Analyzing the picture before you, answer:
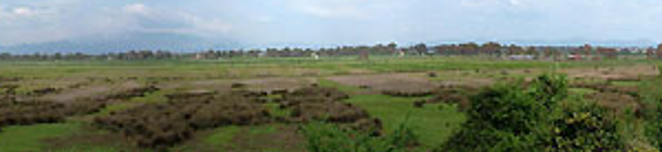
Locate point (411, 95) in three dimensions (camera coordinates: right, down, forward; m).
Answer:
(5.26, 1.27, 33.21)

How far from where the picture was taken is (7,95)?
34.9 meters

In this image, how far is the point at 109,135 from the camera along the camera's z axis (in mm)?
21372

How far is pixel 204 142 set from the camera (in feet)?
65.2

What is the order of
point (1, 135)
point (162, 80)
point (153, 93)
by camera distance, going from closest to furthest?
point (1, 135), point (153, 93), point (162, 80)

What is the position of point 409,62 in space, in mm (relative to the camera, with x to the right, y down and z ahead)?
(11624, -1893, 75314)

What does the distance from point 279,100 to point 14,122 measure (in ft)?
40.6

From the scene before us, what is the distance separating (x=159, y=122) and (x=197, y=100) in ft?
31.7

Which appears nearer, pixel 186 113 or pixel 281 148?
pixel 281 148

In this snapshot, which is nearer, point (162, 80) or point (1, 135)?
point (1, 135)

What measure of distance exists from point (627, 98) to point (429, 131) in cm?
1825

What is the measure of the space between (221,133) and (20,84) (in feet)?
103

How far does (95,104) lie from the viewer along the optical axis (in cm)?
2942

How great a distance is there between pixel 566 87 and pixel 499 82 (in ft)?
3.19

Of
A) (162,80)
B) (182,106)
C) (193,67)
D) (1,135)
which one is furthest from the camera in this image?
(193,67)

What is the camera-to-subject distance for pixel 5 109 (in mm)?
27207

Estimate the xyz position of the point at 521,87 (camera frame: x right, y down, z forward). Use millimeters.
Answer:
(2479, 151, 6497)

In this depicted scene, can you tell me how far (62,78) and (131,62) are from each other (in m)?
13.7

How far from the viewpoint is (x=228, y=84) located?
142ft

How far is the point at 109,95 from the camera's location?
34853 millimetres

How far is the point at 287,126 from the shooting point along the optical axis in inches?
888

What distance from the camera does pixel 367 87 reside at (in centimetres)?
3812

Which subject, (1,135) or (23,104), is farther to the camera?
(23,104)
